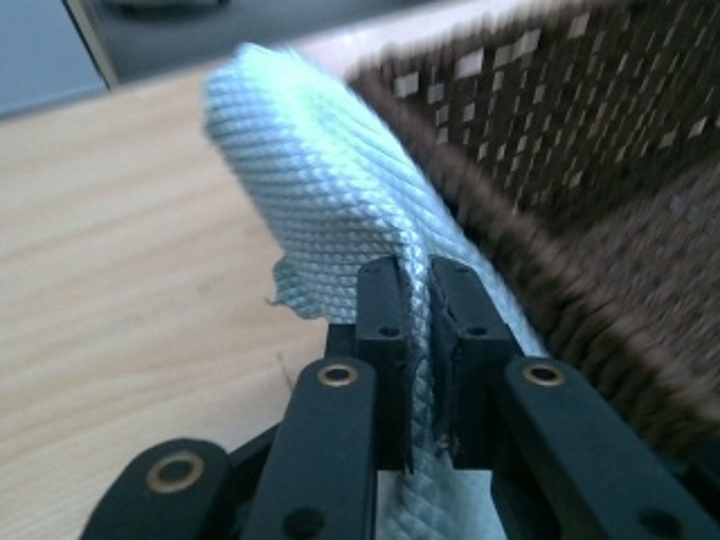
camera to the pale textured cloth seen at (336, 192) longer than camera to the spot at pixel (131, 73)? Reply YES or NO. NO.
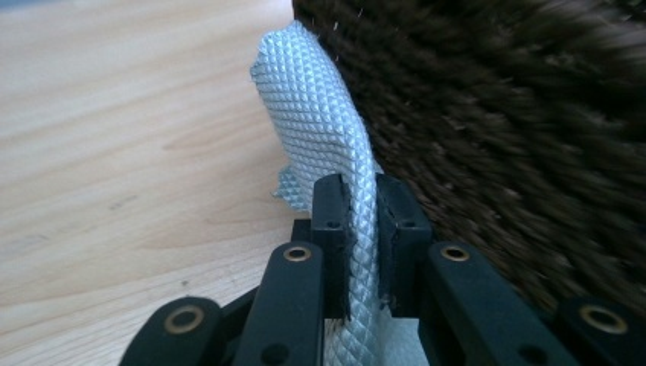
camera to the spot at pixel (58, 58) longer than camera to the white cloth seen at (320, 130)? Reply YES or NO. YES.
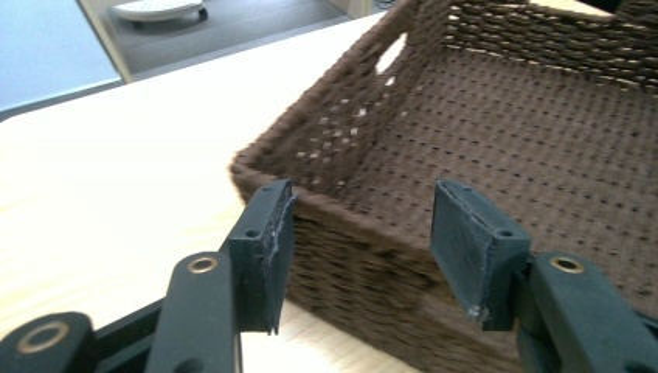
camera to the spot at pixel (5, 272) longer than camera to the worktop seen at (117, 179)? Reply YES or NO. NO.
